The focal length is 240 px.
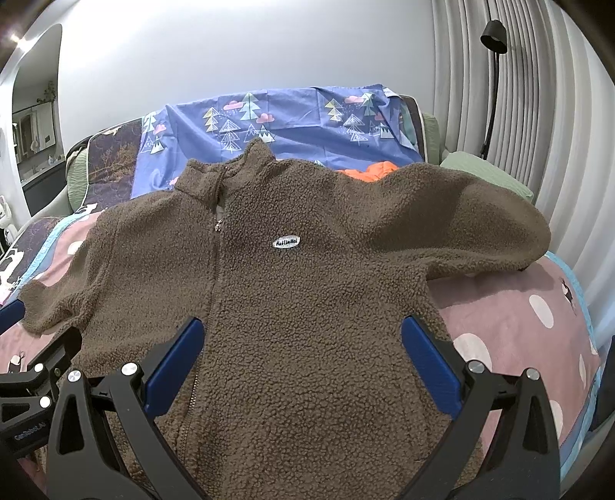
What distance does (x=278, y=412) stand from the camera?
16.0cm

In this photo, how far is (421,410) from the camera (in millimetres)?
147

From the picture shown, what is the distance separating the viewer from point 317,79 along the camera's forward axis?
105.8 cm

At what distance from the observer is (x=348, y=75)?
105.7 centimetres

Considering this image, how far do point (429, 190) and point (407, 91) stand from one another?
1306 mm

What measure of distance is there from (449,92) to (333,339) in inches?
62.73

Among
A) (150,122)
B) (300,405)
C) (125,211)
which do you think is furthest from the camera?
(150,122)

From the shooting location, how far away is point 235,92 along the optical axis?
1.041 m

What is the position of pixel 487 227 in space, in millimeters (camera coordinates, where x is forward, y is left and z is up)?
(295, -295, 41)

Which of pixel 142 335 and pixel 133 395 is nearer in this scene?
pixel 133 395

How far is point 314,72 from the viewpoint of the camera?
1.034 m

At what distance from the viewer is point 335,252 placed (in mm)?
336

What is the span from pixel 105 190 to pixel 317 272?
1329 mm

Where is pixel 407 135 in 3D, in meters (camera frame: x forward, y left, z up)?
(1.026, -0.532, 0.602)

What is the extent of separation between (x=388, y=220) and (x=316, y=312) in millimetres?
163

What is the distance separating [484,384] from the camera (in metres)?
0.052

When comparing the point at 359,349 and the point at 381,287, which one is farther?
the point at 381,287

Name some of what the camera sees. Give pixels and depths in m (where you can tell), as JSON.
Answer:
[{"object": "orange cloth", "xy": [368, 171]}, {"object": "pink dotted cover", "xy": [518, 327]}, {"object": "brown fleece jacket", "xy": [307, 277], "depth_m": 0.317}]
